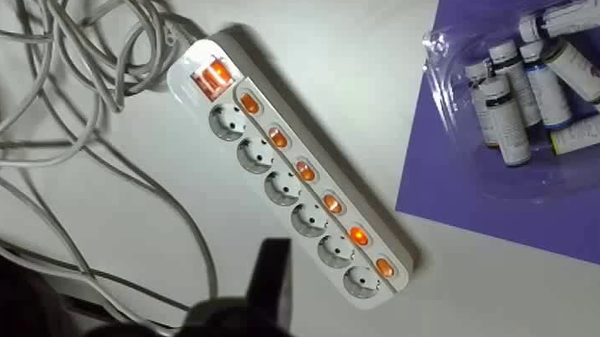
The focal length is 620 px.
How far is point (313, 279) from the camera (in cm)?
69.6
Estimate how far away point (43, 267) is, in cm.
79.0
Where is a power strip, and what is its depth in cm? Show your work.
Position in the image: (275, 155)
Endpoints: (188, 50), (392, 297)
Apparent size = sqrt((392 - 188)**2 + (297 - 50)**2) = 320 px
Actual size ~ 31.4 cm
Distance from the camera = focal length * actual size / apparent size = 620 * 31.4 / 320 = 60.8 cm
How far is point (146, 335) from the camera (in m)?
0.111
